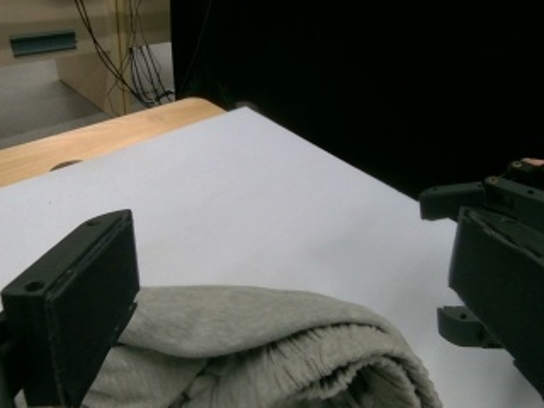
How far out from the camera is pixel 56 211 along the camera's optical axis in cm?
31.0

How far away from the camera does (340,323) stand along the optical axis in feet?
0.56

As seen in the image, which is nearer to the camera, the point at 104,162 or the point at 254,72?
the point at 104,162

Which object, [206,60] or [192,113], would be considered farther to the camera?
[206,60]

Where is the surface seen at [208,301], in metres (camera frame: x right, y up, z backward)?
(-0.034, -0.052, -0.193)

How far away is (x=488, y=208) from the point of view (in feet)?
0.83

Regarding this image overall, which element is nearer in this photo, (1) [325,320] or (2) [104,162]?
(1) [325,320]

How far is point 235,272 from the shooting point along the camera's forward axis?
296 mm

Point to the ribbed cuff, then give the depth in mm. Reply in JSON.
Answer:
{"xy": [318, 361], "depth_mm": 147}

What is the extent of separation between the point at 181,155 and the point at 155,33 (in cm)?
131.5

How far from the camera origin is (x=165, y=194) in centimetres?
35.3

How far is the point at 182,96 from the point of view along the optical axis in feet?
4.70

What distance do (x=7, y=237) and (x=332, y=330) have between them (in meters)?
0.26

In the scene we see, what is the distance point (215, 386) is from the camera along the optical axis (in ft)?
0.59

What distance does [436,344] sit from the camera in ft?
0.91

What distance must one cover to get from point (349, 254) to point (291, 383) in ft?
0.66

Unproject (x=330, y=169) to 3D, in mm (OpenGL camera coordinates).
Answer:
(69, 42, -443)

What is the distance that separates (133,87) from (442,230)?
1.51 m
